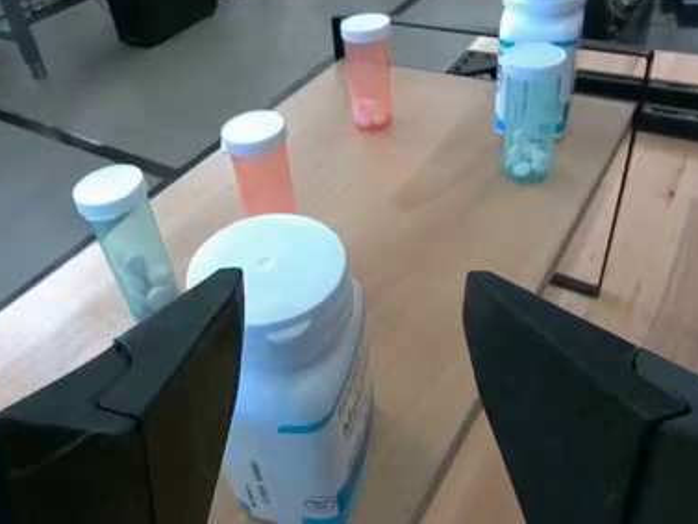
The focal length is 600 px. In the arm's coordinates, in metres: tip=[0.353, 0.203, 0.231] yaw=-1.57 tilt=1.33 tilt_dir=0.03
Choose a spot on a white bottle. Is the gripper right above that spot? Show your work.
White bottle: pixel (297, 449)
Where the gripper would land: below the image
Error right in the image ≈ -0.022 m
Error up in the image ≈ 0.005 m
Image right, in the arm's axes = (cos(yaw), sin(yaw)) = (cos(-1.57), sin(-1.57)) = (0.001, -1.000)
Image up, in the arm's axes = (-sin(yaw), cos(yaw)) = (1.000, 0.001)
Move = error right × image right + error up × image up = -0.022 × (0.001, -1.000) + 0.005 × (1.000, 0.001) = (0.005, 0.022) m
Target = tip + move = (0.353, 0.203) + (0.005, 0.022) = (0.358, 0.225) m
Length of the move = √(0.005² + 0.022²) = 0.023 m
Lined up (within 0.02 m)? 0.023 ≥ 0.02, so no
